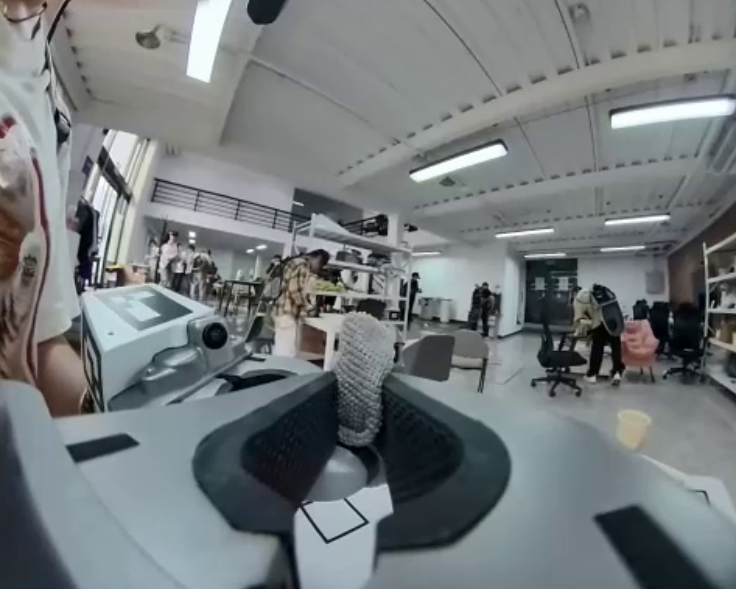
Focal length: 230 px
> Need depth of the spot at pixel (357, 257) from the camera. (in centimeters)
360.6 centimeters
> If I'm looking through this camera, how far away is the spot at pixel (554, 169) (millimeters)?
2560 millimeters
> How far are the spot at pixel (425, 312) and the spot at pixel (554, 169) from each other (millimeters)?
3675 millimeters
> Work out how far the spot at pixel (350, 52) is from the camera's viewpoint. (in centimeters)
128.4 centimeters
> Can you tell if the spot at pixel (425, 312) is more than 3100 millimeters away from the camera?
yes
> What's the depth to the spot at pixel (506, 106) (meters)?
1.537 meters
